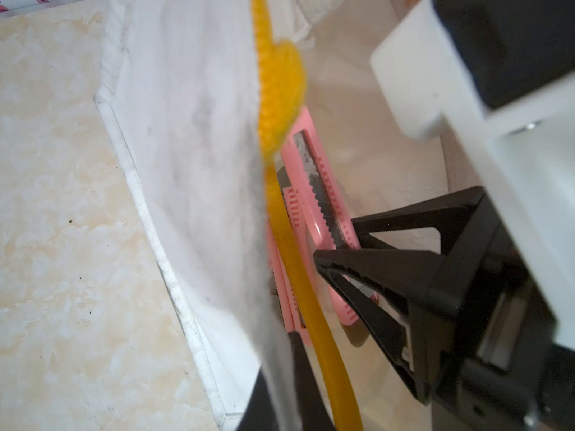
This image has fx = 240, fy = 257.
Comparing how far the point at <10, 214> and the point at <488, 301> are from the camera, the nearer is the point at <488, 301>.
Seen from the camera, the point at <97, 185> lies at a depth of 27.7 cm.
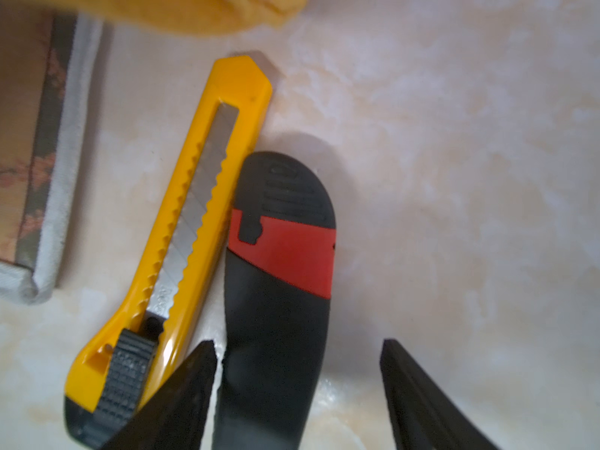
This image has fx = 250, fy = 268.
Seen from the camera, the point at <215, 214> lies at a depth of 9.5 cm.
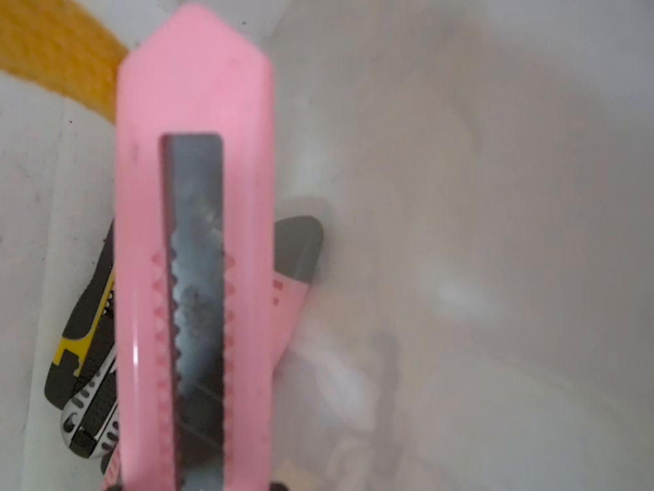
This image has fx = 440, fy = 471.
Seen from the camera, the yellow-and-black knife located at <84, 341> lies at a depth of 18.0 cm.
